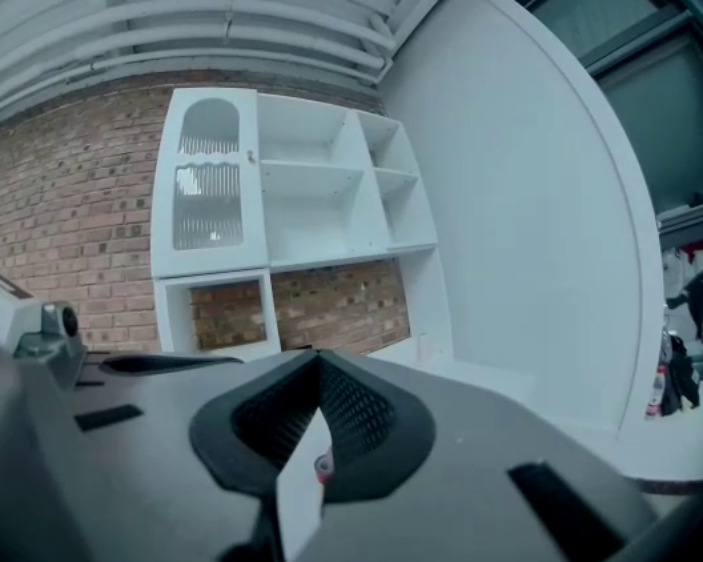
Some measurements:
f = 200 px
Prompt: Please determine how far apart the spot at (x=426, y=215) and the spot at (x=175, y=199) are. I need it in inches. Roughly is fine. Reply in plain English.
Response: The spot at (x=426, y=215) and the spot at (x=175, y=199) sit about 35 inches from each other.

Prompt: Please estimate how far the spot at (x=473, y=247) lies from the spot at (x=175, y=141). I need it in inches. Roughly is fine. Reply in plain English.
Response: Straight-line distance, the spot at (x=473, y=247) to the spot at (x=175, y=141): 51 inches.

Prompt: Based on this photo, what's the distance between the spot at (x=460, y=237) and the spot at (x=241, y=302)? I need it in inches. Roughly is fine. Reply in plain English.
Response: distance from the spot at (x=460, y=237) to the spot at (x=241, y=302) is roughly 43 inches

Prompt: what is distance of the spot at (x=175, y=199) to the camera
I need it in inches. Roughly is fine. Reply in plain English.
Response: The spot at (x=175, y=199) has a depth from the camera of 15 inches.

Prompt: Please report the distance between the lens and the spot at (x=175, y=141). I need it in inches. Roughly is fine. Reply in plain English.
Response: The spot at (x=175, y=141) is at a depth of 14 inches.

